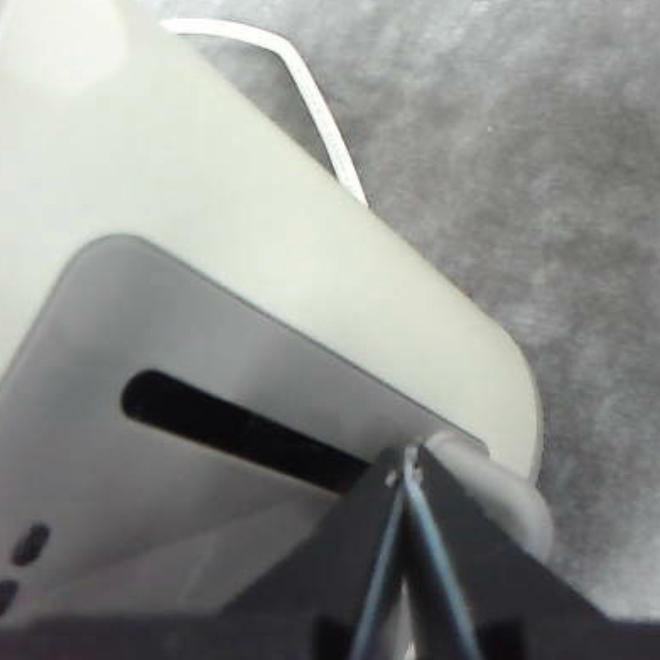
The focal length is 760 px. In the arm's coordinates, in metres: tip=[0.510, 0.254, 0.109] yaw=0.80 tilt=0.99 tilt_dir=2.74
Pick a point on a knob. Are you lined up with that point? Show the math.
Knob: pixel (508, 503)
Where the gripper would land if it went straight down: (567, 596)
Offset right in the image ≈ 0.005 m, ignoring height (the point only appears left of the landing spot because of the viewpoint)
Offset up in the image ≈ 0.008 m
Image right, in the arm's axes = (cos(yaw), sin(yaw)) = (cos(0.80), sin(0.80)) = (0.697, 0.717)
Image up, in the arm's axes = (-sin(yaw), cos(yaw)) = (-0.717, 0.697)
Move = offset right * image right + offset up * image up = 0.005 * (0.697, 0.717) + 0.008 * (-0.717, 0.697) = (-0.002, 0.009) m
Target = tip + move = (0.510, 0.254) + (-0.002, 0.009) = (0.508, 0.263) m
Distance to move = sqrt((-0.002)^2 + 0.009^2) = 0.009 m
Lined up (within 0.02 m)? 0.009 < 0.02, so yes
